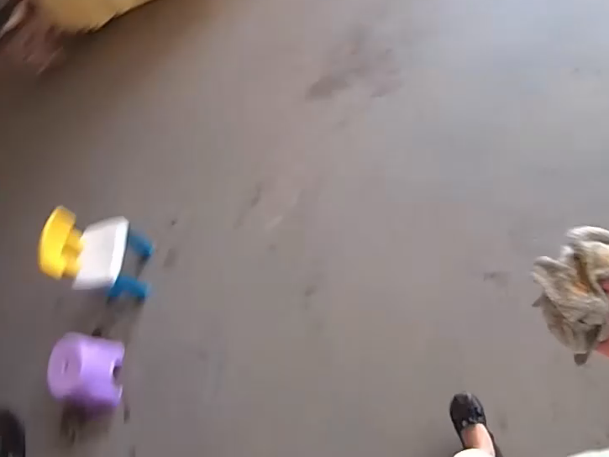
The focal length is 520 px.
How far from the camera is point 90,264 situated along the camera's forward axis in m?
1.832

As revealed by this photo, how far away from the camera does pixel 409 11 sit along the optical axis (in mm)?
1869

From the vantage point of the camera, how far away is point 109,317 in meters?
1.938

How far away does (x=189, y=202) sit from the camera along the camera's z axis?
78.07 inches

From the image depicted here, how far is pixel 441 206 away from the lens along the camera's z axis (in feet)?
5.656

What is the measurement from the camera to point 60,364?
5.721 ft

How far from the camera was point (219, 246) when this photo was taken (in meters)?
1.880

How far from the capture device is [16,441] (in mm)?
1933
